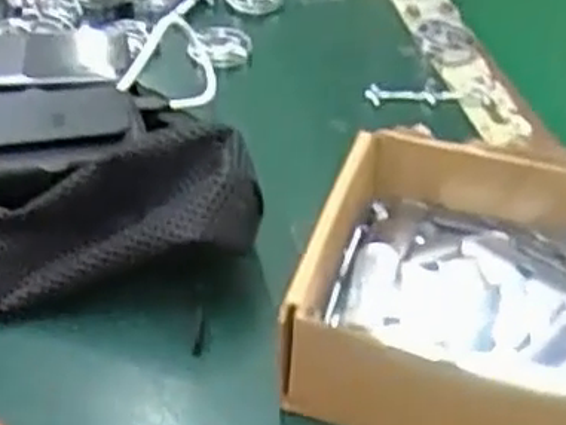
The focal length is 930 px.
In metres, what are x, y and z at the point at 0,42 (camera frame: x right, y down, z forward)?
(-0.154, -0.093, 0.503)

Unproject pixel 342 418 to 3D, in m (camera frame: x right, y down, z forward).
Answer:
(0.024, 0.084, 0.380)

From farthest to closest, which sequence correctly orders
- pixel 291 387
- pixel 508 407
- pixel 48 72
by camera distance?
1. pixel 48 72
2. pixel 291 387
3. pixel 508 407

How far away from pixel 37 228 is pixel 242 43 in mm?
226

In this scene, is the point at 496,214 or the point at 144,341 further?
the point at 496,214

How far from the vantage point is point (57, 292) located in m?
0.418

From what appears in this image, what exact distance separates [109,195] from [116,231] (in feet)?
0.059

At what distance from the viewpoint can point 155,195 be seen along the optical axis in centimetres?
42.1

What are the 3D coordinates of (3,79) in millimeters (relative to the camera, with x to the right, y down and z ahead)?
(-148, -71, 486)

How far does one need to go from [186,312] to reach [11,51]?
18.9cm

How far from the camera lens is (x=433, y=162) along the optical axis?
45.7 cm

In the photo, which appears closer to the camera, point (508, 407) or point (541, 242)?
point (508, 407)

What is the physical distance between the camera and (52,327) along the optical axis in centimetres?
41.8

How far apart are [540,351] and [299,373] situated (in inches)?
3.68

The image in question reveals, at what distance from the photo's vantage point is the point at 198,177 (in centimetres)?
41.5

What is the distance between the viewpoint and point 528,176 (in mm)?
449

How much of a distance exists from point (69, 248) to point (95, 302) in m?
0.028

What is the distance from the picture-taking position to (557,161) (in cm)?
44.2

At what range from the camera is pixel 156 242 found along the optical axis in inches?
16.18

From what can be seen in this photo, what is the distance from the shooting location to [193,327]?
415 millimetres

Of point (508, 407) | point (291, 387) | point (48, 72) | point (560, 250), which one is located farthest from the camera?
point (48, 72)

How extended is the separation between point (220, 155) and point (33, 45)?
0.156 meters
